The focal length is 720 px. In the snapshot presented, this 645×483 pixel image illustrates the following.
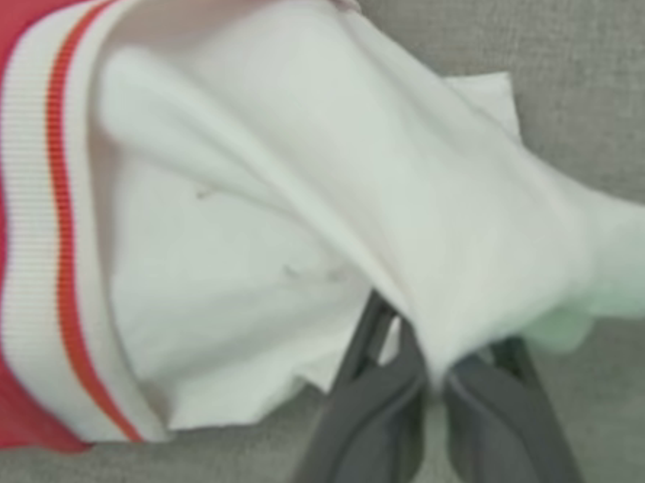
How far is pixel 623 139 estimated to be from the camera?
158 mm

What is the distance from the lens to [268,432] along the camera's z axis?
0.520 feet

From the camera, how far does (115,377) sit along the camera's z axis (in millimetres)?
136

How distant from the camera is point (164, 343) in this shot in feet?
0.445

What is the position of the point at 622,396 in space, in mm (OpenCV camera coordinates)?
(61, 32, 138)

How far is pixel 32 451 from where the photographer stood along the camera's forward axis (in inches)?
6.93

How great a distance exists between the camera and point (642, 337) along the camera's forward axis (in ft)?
0.462

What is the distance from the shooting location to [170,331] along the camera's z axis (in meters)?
0.134

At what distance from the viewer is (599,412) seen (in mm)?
138

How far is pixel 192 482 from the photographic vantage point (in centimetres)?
16.1
